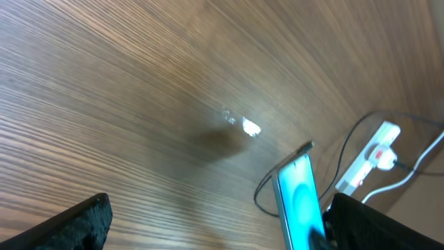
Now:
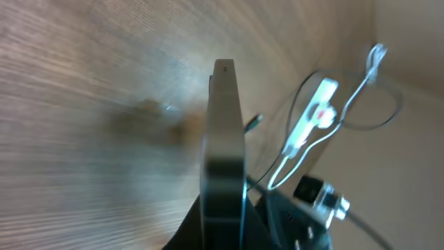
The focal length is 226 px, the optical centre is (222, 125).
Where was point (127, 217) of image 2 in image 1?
[195, 198]
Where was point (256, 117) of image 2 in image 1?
[310, 142]
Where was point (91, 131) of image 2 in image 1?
[189, 123]
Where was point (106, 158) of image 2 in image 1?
[192, 145]
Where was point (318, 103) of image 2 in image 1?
[376, 144]
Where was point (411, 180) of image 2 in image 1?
out of view
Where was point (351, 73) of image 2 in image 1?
[423, 121]
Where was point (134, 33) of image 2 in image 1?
[226, 65]
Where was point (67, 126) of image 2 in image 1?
[178, 116]
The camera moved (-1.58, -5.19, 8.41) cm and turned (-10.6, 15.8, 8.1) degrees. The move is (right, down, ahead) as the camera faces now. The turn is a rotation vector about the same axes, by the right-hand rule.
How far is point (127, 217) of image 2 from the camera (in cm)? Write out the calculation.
Match in image 1: (195, 198)
Lens distortion: small
With the camera's turn undone = (195, 198) rotated by (10.6, -15.8, -8.1) degrees = (139, 165)
Shift in y = 165 - 217 = -52 px
Pixels from centre = 165 - 125 = 40 px
Depth = (focal length * move down - pixels from centre * move ahead) / shift = (226 * (-5.19) - 40 * 8.41) / (-52) = (-1172.94 - 336.4) / (-52) = -1509.34 / (-52) = 29.0 cm
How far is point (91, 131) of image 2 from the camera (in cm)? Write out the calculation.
Match in image 1: (189, 123)
Lens distortion: small
With the camera's turn undone = (189, 123) rotated by (10.6, -15.8, -8.1) degrees = (117, 88)
Shift in y = 88 - 131 = -43 px
Pixels from centre = 88 - 125 = -37 px
Depth = (focal length * move down - pixels from centre * move ahead) / shift = (226 * (-5.19) - (-37) * 8.41) / (-43) = (-1172.94 - (-311.17)) / (-43) = -861.77 / (-43) = 20.0 cm
